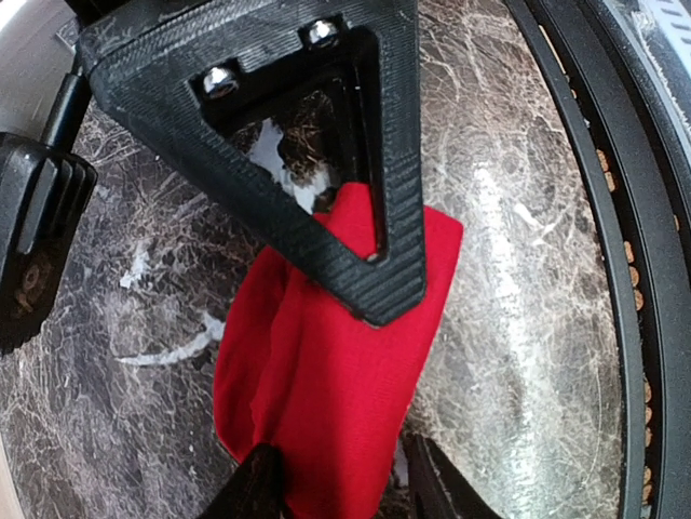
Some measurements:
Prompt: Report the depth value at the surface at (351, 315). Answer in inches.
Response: 3.2 inches.

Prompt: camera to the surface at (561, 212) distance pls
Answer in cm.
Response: 10.9 centimeters.

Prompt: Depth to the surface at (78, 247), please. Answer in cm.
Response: 14.0 centimeters.

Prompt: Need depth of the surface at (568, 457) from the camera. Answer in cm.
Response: 9.2 centimeters.

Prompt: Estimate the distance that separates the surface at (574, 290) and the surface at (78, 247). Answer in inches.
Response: 7.8 inches.

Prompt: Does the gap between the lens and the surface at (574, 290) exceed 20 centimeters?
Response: No.

